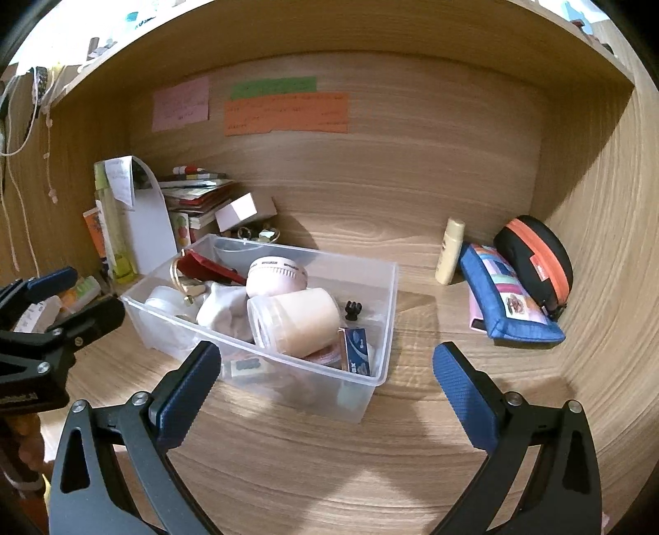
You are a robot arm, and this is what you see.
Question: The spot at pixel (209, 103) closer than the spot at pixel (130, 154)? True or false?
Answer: true

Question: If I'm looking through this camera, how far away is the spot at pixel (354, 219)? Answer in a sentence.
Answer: Measured from the camera, the spot at pixel (354, 219) is 394 mm away.

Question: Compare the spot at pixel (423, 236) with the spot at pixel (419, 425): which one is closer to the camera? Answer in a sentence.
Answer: Comparing the spot at pixel (423, 236) and the spot at pixel (419, 425), the smaller distance from the camera belongs to the spot at pixel (419, 425).

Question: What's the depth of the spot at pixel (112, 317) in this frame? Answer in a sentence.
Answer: The estimated depth of the spot at pixel (112, 317) from the camera is 102 mm.

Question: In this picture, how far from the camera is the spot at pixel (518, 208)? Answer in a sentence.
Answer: The z-distance from the camera to the spot at pixel (518, 208) is 318 mm.

